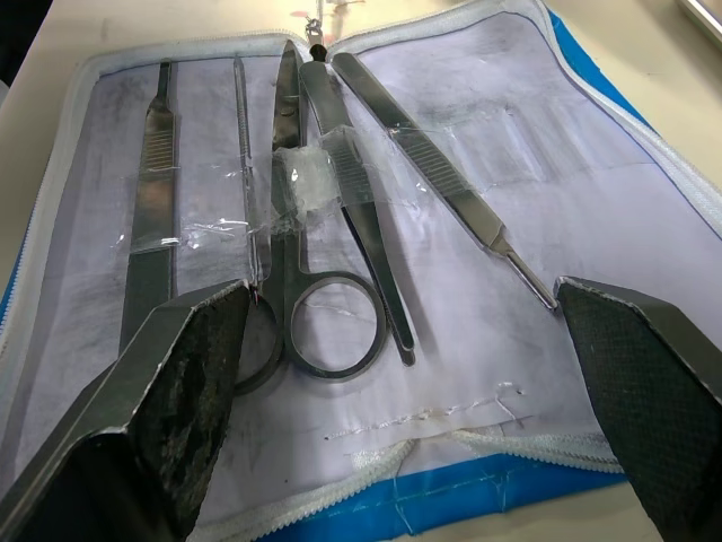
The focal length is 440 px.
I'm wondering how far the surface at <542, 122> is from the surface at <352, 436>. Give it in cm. 10.2 centimeters
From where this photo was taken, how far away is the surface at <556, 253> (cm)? 10.7 centimeters
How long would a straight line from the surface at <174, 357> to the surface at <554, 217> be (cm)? 9.3 centimeters
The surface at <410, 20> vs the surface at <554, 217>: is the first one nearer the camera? no
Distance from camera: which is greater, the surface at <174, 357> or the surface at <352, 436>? the surface at <352, 436>
